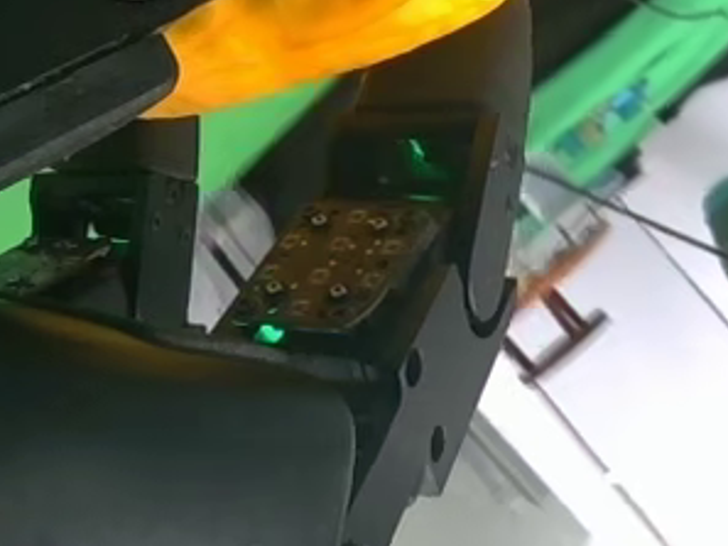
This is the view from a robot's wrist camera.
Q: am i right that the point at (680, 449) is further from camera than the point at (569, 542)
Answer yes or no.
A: yes
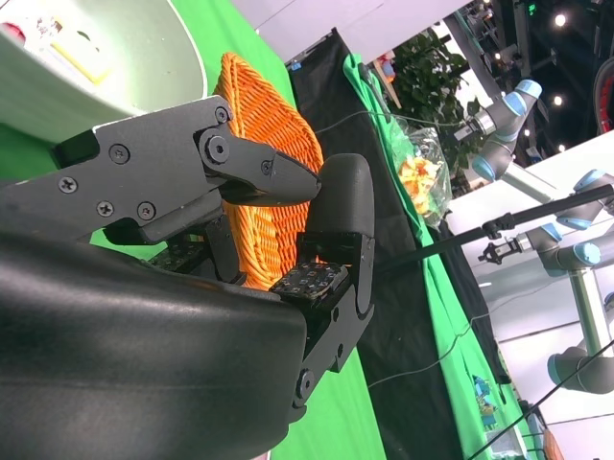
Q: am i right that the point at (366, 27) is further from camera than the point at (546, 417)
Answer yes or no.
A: yes
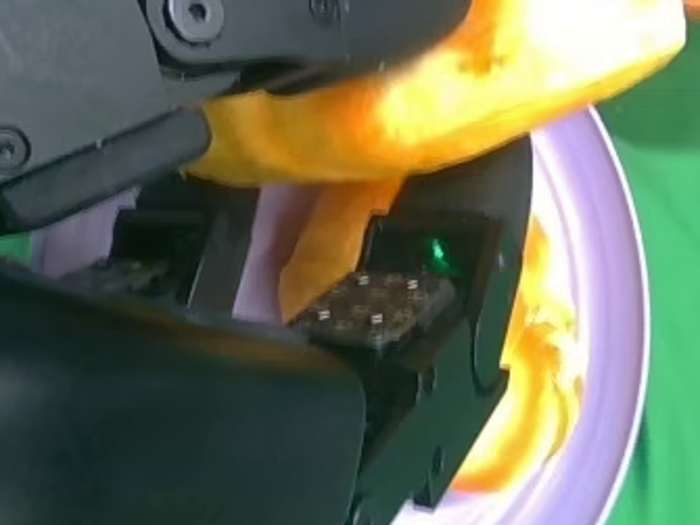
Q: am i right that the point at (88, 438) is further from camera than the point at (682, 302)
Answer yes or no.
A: no
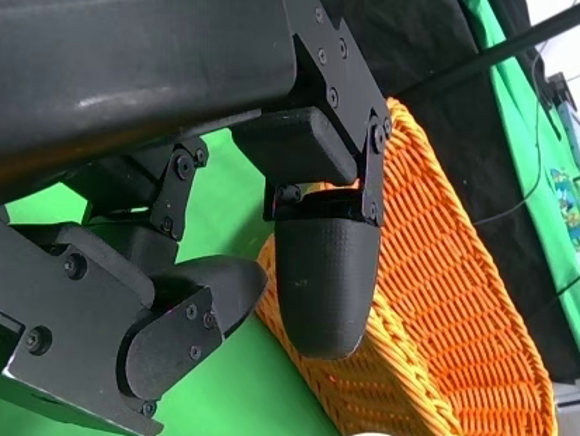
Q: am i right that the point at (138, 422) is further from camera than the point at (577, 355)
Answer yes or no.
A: no
